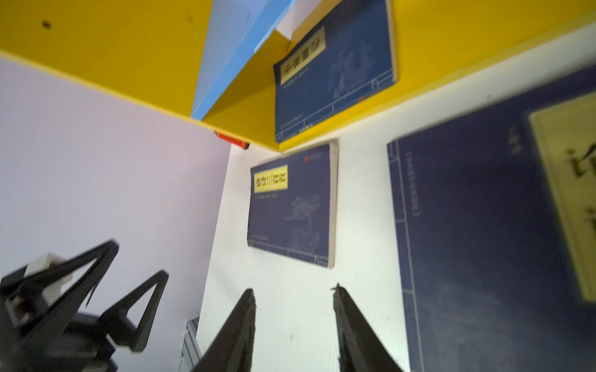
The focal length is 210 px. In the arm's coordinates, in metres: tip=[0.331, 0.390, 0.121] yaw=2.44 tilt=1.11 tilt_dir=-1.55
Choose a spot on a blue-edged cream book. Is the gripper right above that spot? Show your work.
Blue-edged cream book: pixel (295, 181)
Going straight down, the gripper lands at: (407, 280)
Error right in the picture ≈ -0.132 m
Error up in the picture ≈ 0.101 m
Picture right, in the arm's axes = (cos(yaw), sin(yaw)) = (cos(2.44), sin(2.44)) = (-0.764, 0.645)
Picture up, in the arm's axes = (-sin(yaw), cos(yaw)) = (-0.645, -0.764)
Move = error right × picture right + error up × picture up = -0.132 × (-0.764, 0.645) + 0.101 × (-0.645, -0.764) = (0.036, -0.162) m
Goal = tip + move = (0.331, 0.390) + (0.036, -0.162) = (0.367, 0.228) m
Distance to move = √(0.036² + (-0.162)²) = 0.166 m
Lined up (within 0.02 m)? 0.166 ≥ 0.02, so no
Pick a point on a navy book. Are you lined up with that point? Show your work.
Navy book: pixel (340, 66)
Going straight down, the gripper lands at: (407, 280)
Error right in the picture ≈ -0.038 m
Error up in the picture ≈ 0.203 m
Picture right, in the arm's axes = (cos(yaw), sin(yaw)) = (cos(2.44), sin(2.44)) = (-0.764, 0.645)
Picture up, in the arm's axes = (-sin(yaw), cos(yaw)) = (-0.645, -0.764)
Move = error right × picture right + error up × picture up = -0.038 × (-0.764, 0.645) + 0.203 × (-0.645, -0.764) = (-0.102, -0.180) m
Goal = tip + move = (0.331, 0.390) + (-0.102, -0.180) = (0.229, 0.210) m
Distance to move = √((-0.102)² + (-0.180)²) = 0.207 m
Lined up (within 0.02 m)? 0.207 ≥ 0.02, so no
